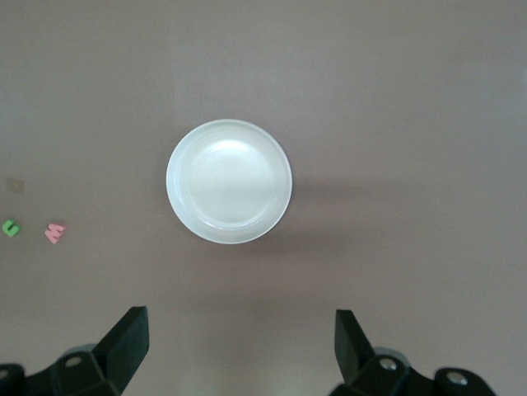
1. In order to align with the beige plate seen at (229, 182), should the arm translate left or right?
Left.
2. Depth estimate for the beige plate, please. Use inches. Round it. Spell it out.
Twenty-one inches.
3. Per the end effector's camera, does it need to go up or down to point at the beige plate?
Up.
